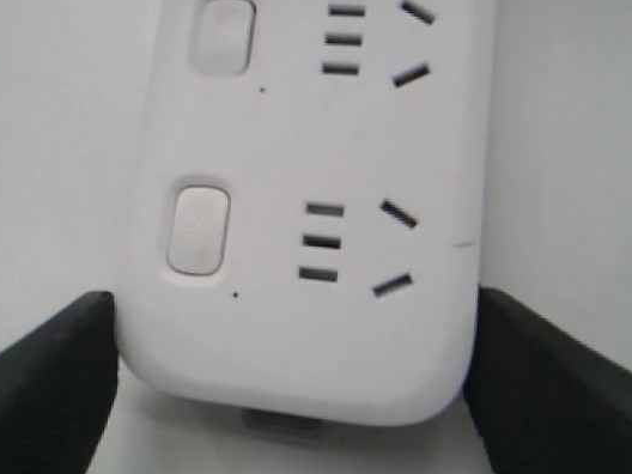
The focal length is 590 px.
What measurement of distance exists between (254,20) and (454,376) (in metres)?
0.08

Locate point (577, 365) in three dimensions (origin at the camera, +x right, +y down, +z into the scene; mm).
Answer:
(37, 18, 87)

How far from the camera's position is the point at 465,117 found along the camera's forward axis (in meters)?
0.11

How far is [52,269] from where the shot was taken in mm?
148

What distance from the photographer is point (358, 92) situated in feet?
0.37

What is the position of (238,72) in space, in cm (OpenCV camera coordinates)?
(-1.5, -3.3, 11.5)

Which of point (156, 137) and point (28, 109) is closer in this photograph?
point (156, 137)

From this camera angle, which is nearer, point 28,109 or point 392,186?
point 392,186

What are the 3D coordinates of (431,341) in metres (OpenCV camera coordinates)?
(0.020, 0.018, 0.105)

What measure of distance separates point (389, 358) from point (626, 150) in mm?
84

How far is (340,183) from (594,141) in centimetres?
7.3

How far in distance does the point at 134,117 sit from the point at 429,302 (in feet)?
0.30

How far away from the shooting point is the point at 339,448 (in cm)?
13.7

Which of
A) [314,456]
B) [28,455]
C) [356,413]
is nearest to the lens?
[28,455]

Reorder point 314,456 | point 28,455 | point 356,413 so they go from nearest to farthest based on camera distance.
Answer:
point 28,455
point 356,413
point 314,456

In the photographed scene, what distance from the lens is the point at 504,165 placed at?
14.6cm

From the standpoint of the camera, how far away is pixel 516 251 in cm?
14.3

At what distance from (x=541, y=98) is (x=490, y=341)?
7.8 centimetres

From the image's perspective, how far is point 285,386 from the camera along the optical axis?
0.11m

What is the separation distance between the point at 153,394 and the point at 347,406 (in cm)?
3.5

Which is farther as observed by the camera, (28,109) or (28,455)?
(28,109)

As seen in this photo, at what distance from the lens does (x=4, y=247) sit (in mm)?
150

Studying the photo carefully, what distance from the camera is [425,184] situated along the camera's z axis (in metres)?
0.11
